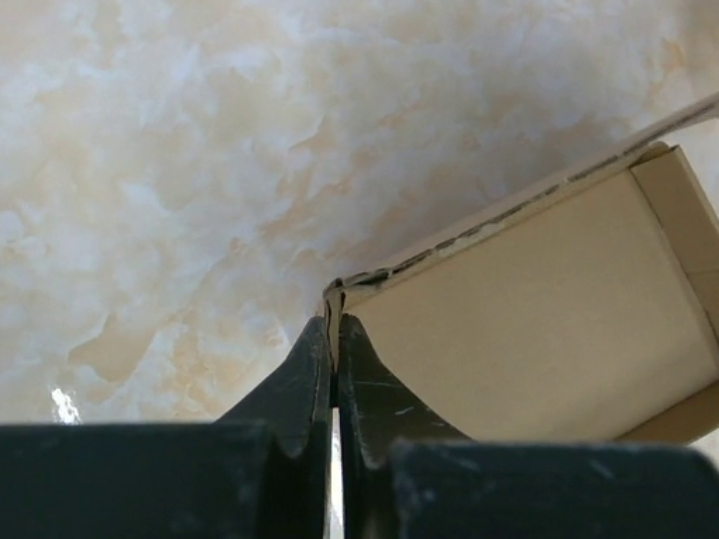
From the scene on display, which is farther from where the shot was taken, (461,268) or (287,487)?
(461,268)

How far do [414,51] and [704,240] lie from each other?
0.599 ft

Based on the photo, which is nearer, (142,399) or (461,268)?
(142,399)

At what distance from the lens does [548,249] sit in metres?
0.297

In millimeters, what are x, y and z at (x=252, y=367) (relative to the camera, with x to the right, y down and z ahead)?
(-54, 49, 276)

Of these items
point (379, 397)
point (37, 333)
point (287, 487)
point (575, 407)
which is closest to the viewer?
point (287, 487)

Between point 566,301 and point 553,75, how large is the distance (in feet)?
0.416

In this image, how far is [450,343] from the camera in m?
0.288

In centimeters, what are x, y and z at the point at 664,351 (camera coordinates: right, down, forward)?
(16.6, 4.5, 30.5)

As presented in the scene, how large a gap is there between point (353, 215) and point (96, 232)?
0.130 meters

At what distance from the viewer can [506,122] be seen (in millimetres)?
305

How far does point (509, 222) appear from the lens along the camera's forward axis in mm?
292

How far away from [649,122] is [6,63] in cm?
34.8

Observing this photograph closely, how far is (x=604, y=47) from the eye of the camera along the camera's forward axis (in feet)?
1.040

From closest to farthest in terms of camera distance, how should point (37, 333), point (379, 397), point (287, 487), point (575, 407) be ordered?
point (287, 487), point (379, 397), point (37, 333), point (575, 407)

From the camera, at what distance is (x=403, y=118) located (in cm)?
29.5

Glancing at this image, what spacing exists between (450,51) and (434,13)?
0.075ft

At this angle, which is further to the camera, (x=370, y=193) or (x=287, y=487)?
(x=370, y=193)

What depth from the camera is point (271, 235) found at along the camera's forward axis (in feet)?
0.920

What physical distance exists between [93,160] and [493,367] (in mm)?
230

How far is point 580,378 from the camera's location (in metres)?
0.298

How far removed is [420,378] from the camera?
0.937 feet

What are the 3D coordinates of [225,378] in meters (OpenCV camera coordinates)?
(-0.067, 0.055, 0.273)
